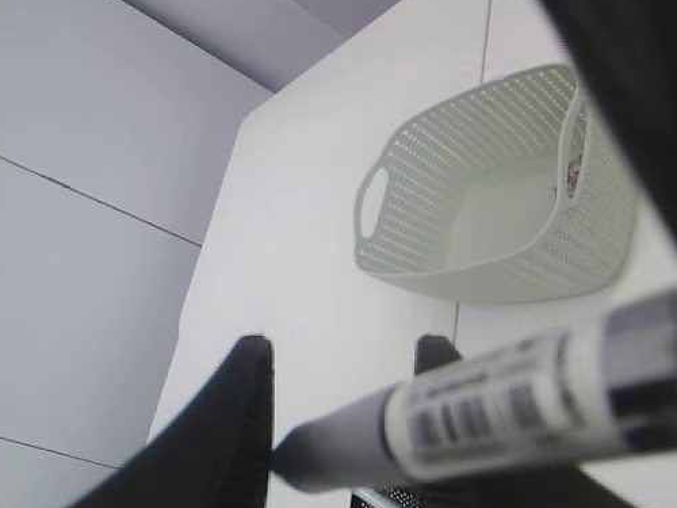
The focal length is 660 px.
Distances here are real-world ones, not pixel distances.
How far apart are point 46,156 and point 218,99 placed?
34.3 centimetres

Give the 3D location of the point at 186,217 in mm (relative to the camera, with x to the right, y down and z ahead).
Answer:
(-254, -61, 1107)

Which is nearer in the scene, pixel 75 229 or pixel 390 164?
pixel 390 164

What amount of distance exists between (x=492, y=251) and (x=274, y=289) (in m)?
0.35

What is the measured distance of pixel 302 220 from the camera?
33.25 inches

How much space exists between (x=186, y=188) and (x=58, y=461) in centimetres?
45.2

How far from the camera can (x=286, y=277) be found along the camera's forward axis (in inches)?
32.15

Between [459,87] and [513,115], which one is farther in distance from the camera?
[459,87]

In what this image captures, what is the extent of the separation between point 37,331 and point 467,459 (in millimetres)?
951

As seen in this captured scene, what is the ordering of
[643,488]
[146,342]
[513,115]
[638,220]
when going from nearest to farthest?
[643,488], [638,220], [513,115], [146,342]

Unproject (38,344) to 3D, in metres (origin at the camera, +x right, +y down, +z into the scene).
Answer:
(-0.409, 0.123, 0.920)

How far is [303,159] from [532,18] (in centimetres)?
37.7

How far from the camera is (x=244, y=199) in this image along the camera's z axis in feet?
3.35

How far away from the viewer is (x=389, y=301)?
0.64 meters

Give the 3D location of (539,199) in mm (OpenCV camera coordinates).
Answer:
(161, -44, 534)

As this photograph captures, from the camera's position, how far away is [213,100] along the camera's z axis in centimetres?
120.3

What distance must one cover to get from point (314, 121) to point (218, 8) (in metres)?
0.39

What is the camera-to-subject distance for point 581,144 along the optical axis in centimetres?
40.9

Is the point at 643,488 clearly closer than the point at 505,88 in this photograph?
Yes

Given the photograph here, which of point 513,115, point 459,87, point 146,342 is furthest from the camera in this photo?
point 146,342

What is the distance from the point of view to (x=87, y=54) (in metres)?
1.06

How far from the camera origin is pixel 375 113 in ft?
2.64

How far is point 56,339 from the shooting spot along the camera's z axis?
93.7cm
